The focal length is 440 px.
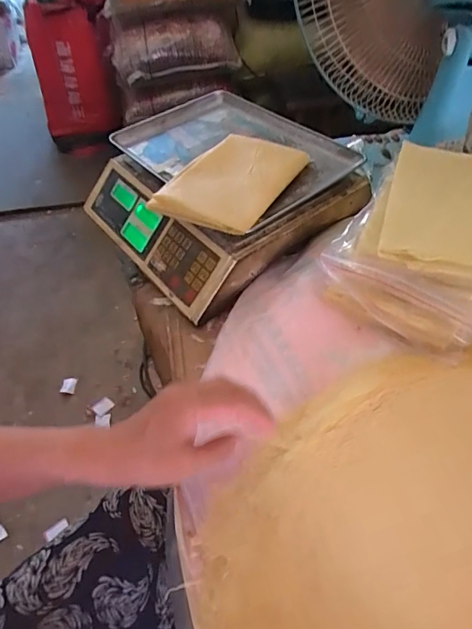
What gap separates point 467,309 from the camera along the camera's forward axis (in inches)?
18.29

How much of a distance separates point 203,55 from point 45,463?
1.495 metres

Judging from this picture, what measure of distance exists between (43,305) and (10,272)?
0.199 m

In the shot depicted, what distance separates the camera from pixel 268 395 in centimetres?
43.9

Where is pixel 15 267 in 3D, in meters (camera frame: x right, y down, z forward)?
(-0.668, -0.141, 1.323)

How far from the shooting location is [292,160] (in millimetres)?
601

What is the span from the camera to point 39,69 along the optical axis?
1629 millimetres

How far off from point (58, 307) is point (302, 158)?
0.836m

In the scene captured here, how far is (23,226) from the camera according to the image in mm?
1442

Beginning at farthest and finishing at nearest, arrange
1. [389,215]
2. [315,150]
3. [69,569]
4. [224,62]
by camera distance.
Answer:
[224,62]
[315,150]
[389,215]
[69,569]

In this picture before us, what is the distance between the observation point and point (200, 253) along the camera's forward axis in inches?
22.29

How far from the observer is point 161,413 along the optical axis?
0.324 m

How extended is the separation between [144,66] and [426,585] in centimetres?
153.0

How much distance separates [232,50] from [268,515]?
1.529 meters

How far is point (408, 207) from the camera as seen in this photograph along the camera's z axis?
48.7cm

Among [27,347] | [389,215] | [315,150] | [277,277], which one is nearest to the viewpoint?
[389,215]

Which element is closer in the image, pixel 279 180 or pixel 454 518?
pixel 454 518

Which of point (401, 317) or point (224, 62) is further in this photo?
point (224, 62)

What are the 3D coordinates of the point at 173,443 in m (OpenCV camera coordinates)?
(-0.046, 0.094, 0.318)

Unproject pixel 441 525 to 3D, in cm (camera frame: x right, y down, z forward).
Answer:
(16.2, 16.6, 34.3)

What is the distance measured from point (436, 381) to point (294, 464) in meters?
0.168

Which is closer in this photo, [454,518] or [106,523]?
[454,518]

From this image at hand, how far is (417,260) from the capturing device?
454 millimetres
